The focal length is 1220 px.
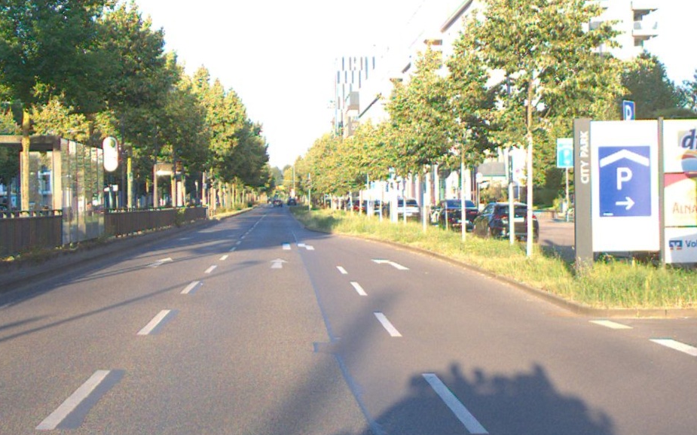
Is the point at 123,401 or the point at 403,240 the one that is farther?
the point at 403,240

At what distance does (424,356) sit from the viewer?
40.0 feet

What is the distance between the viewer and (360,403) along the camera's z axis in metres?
9.34

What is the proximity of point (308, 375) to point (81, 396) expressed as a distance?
92.8 inches

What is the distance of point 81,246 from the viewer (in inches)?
1236

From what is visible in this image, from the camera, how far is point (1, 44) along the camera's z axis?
92.9ft

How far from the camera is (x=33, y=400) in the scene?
9126 mm

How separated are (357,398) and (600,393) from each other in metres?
1.94

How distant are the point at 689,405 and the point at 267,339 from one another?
5.45m

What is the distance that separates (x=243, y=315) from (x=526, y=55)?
557 inches

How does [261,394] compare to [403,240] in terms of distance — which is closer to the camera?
[261,394]

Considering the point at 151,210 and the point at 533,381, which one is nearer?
the point at 533,381

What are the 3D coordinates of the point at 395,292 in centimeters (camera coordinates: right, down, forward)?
(77, 119, 2047)

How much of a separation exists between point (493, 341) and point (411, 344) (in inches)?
37.3

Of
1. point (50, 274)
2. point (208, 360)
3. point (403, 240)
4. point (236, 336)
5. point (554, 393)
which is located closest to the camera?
point (554, 393)

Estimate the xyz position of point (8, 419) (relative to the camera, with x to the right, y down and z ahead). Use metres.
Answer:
(-2.36, 1.34, 8.35)

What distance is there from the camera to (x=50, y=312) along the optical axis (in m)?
16.2

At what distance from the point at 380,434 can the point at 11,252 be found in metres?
17.0

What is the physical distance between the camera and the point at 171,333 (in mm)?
13876

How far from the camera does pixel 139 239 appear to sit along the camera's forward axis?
4029 cm

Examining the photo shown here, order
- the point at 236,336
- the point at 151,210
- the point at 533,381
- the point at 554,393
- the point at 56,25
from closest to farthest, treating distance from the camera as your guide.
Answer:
the point at 554,393 < the point at 533,381 < the point at 236,336 < the point at 56,25 < the point at 151,210

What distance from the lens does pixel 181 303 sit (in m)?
17.6

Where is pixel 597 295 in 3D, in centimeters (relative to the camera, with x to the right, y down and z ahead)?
(374, 111, 1859)
